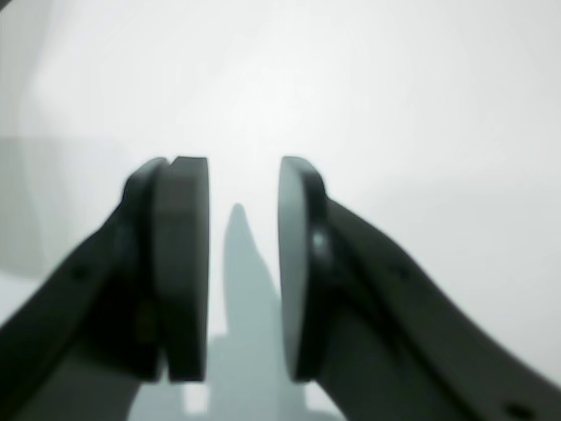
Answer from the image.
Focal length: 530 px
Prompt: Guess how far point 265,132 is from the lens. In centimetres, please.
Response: 16.9

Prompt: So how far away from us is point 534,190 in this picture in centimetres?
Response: 18.1

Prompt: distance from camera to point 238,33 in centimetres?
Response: 16.5

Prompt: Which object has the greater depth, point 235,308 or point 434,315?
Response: point 235,308

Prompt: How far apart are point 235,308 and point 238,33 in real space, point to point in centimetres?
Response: 8.7

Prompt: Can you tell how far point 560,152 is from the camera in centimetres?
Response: 18.1

